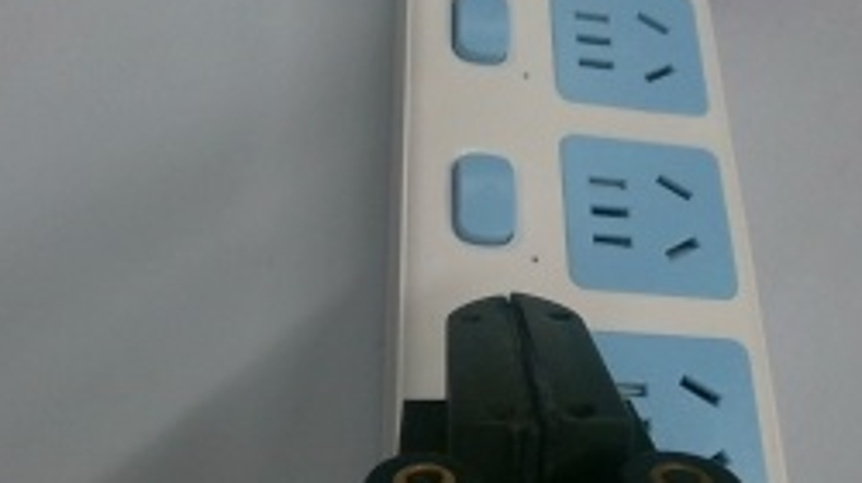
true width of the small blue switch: 1.2 cm.
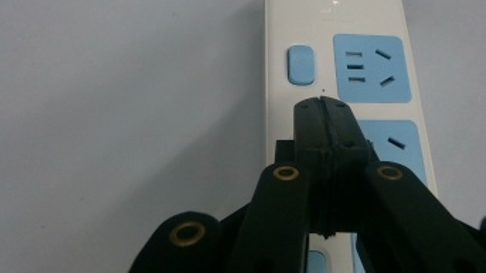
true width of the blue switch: 1.1 cm.
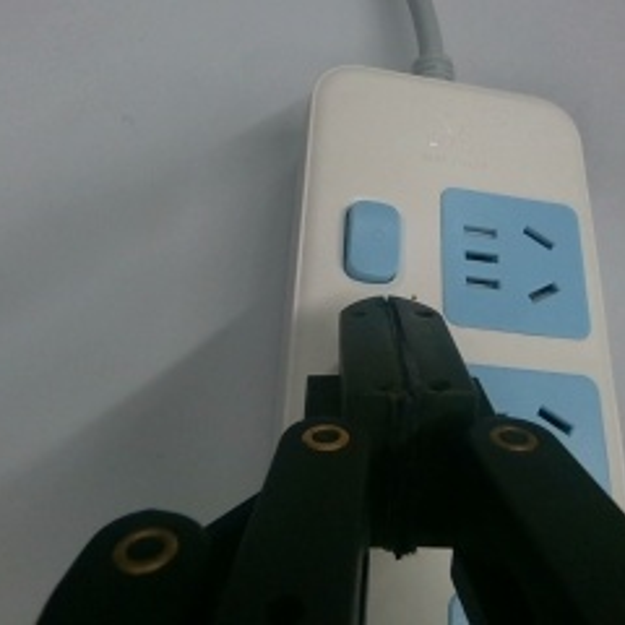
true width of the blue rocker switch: 1.2 cm.
